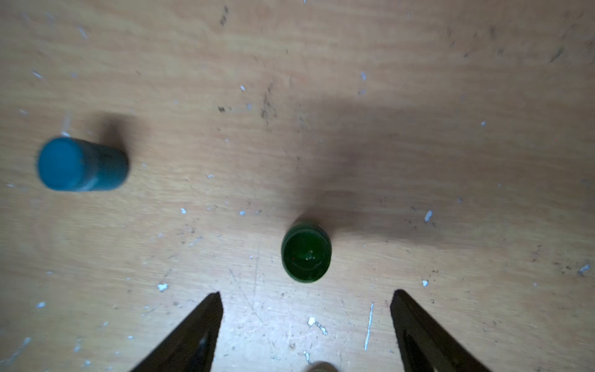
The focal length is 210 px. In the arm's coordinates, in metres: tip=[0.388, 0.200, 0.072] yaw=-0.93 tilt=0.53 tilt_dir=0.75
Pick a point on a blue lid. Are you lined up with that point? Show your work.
Blue lid: at (60, 164)
Going straight down, the gripper lands at: (305, 279)
Offset right in the image ~ -0.156 m
Offset up in the image ~ 0.062 m
Image right, in the arm's axes = (cos(yaw), sin(yaw)) = (cos(-0.93), sin(-0.93)) = (0.598, -0.802)
Image up, in the arm's axes = (-sin(yaw), cos(yaw)) = (0.802, 0.598)
Move = offset right * image right + offset up * image up = -0.156 * (0.598, -0.802) + 0.062 * (0.802, 0.598) = (-0.044, 0.162) m
Goal = tip + move = (0.388, 0.200) + (-0.044, 0.162) = (0.344, 0.362) m
Length of the move = sqrt((-0.044)**2 + 0.162**2) = 0.168 m
Lined up (within 0.02 m)? 0.168 >= 0.02, so no
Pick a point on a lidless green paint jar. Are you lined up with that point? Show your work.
Lidless green paint jar: at (306, 241)
Going straight down, the gripper lands at: (305, 279)
Offset right in the image ~ 0.001 m
Offset up in the image ~ 0.021 m
Image right, in the arm's axes = (cos(yaw), sin(yaw)) = (cos(-0.93), sin(-0.93)) = (0.598, -0.802)
Image up, in the arm's axes = (-sin(yaw), cos(yaw)) = (0.802, 0.598)
Move = offset right * image right + offset up * image up = 0.001 * (0.598, -0.802) + 0.021 * (0.802, 0.598) = (0.017, 0.012) m
Goal = tip + move = (0.388, 0.200) + (0.017, 0.012) = (0.405, 0.212) m
Length of the move = sqrt(0.017**2 + 0.012**2) = 0.021 m
Lined up (within 0.02 m)? 0.021 >= 0.02, so no
